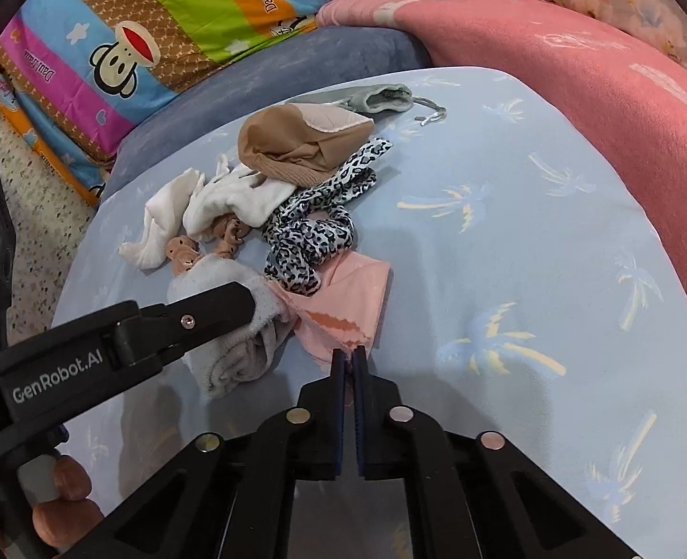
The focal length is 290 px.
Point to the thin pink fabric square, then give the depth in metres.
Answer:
[348,302], 0.130 metres

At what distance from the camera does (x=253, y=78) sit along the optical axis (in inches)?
18.06

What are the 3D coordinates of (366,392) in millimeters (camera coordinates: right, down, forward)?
(8, 37, 90)

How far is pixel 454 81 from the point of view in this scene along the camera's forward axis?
0.758 ft

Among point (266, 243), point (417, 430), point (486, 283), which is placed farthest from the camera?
point (266, 243)

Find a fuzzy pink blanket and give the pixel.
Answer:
[583,81]

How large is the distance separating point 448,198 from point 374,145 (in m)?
0.055

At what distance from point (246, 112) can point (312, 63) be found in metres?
0.156

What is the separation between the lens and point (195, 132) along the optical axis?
400 millimetres

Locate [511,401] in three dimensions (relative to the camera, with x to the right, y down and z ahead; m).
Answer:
(0.069, 0.050, 0.097)

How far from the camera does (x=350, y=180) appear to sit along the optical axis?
16.4 cm

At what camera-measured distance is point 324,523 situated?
92 millimetres

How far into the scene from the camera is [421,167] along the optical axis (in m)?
0.175

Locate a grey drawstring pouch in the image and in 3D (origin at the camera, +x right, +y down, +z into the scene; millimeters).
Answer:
(371, 98), at (20, -135, 186)

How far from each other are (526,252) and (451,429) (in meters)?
0.093

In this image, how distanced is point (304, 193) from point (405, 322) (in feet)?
0.310

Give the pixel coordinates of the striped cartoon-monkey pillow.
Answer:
[170,44]

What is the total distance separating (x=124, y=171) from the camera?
1.319 ft

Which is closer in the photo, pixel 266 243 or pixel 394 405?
pixel 394 405

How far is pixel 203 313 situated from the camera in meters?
0.101

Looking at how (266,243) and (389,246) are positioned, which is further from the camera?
(266,243)
